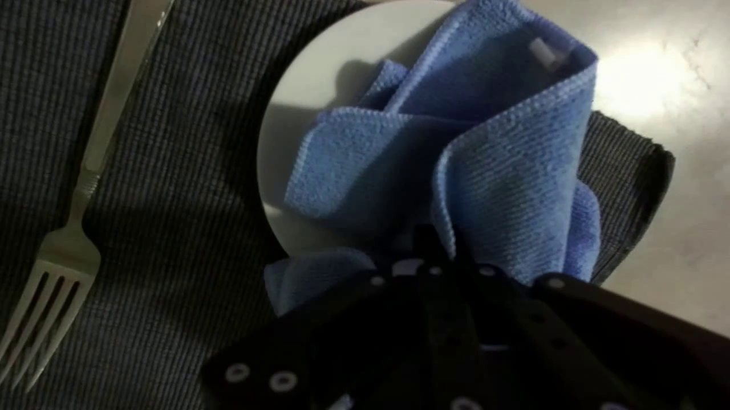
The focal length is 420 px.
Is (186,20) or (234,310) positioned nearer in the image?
(186,20)

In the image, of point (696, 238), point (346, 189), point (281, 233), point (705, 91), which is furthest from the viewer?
point (696, 238)

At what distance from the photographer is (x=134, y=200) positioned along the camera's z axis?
0.191 meters

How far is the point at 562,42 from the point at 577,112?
3.5 cm

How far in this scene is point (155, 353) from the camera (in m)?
0.215

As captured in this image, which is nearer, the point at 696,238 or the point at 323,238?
the point at 323,238

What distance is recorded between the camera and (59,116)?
17.6cm

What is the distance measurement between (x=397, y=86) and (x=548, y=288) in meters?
0.099

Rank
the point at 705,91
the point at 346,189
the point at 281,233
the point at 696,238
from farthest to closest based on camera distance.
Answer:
the point at 696,238, the point at 705,91, the point at 281,233, the point at 346,189

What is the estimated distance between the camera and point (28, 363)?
202 mm

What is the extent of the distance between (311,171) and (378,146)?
28 mm

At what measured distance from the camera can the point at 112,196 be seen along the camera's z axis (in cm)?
18.8

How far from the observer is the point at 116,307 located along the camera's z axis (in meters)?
0.205

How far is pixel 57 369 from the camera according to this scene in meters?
0.209

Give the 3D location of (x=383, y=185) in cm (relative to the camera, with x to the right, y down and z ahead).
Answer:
(0.7, -0.8, 16.6)

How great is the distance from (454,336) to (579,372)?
0.024 meters

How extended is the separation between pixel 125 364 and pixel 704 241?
32.8cm

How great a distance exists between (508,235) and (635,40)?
0.140m

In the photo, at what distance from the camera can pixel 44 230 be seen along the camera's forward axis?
0.190 m

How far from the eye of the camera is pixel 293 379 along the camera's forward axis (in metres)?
0.085

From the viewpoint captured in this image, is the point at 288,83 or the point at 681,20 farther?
the point at 681,20

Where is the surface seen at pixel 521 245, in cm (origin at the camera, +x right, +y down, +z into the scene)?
(5.1, 1.3, 13.6)

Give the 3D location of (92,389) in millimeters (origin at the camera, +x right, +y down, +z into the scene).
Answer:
(-140, 94, 216)
